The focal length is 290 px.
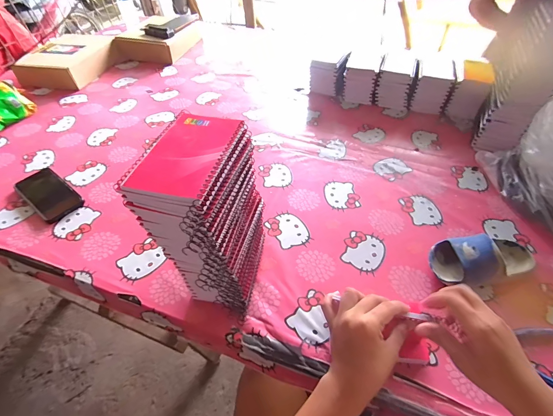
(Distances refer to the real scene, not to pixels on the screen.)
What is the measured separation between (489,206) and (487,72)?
1.644ft

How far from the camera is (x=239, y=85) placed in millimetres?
972

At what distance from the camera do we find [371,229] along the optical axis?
1.831ft

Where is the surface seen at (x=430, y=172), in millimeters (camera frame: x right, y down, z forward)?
(362, -85, 662)

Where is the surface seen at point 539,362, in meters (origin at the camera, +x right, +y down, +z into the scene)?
(0.370, 0.216, 0.397)

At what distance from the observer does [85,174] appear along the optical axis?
68.6 centimetres

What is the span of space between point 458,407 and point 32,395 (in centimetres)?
146.6

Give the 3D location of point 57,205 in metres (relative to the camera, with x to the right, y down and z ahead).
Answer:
(-0.451, -0.007, 0.628)

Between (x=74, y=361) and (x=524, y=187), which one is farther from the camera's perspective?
(x=74, y=361)

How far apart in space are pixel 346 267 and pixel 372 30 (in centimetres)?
177.3

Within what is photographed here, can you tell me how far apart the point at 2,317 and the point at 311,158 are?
1.45 m

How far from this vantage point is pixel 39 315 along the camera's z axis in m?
1.37

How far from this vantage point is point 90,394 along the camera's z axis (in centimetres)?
116.3

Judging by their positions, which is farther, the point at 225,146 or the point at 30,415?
the point at 30,415

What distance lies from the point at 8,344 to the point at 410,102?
1.80 m

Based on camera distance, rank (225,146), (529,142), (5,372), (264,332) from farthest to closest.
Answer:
1. (5,372)
2. (529,142)
3. (264,332)
4. (225,146)

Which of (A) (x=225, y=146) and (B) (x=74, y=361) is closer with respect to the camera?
(A) (x=225, y=146)

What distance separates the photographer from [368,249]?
1.740 ft

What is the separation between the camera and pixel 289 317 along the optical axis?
17.85 inches

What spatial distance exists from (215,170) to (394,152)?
0.56 m

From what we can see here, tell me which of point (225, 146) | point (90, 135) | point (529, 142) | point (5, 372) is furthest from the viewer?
point (5, 372)

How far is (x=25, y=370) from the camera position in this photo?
1220 millimetres

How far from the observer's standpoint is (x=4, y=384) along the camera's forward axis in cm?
117.6
